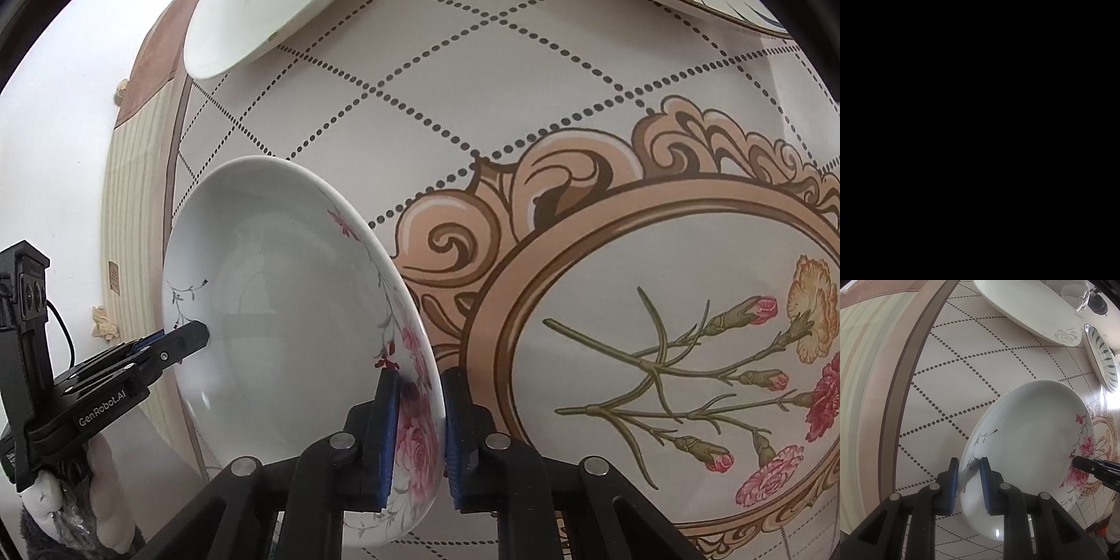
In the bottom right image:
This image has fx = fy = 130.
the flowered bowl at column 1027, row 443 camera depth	162 millimetres
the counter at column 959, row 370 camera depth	150 millimetres
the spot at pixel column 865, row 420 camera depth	122 millimetres
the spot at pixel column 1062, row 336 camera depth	190 millimetres
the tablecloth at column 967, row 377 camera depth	152 millimetres
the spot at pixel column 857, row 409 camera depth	118 millimetres
